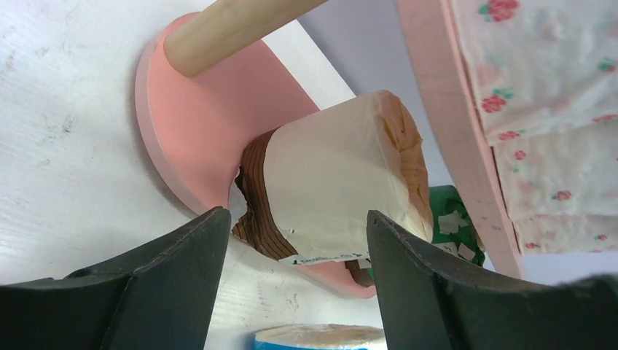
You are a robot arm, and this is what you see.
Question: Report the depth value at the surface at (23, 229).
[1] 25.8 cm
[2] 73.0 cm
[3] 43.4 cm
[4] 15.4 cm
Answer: [4]

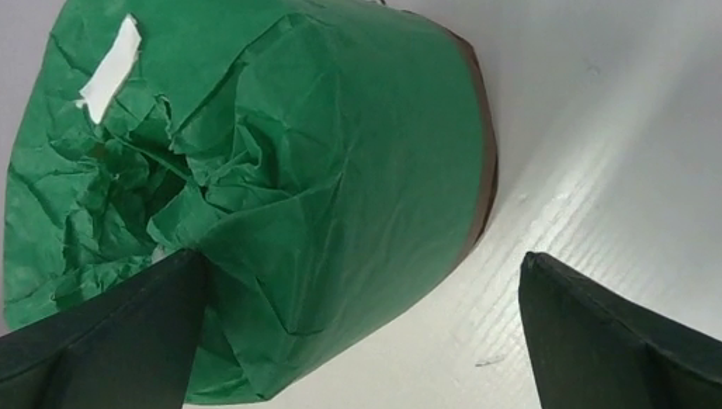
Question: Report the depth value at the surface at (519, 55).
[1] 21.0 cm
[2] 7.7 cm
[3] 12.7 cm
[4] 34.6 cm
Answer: [1]

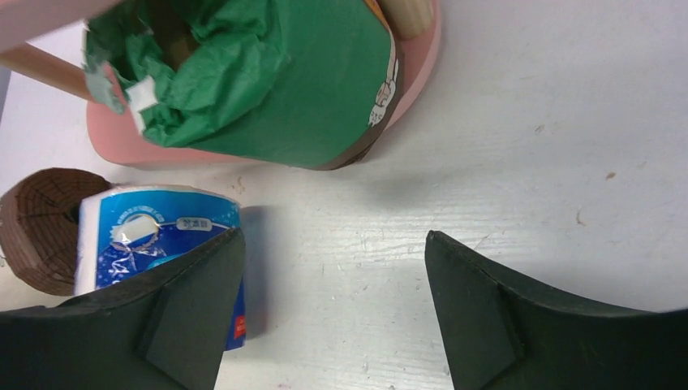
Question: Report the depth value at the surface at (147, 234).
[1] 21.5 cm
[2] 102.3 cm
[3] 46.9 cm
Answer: [1]

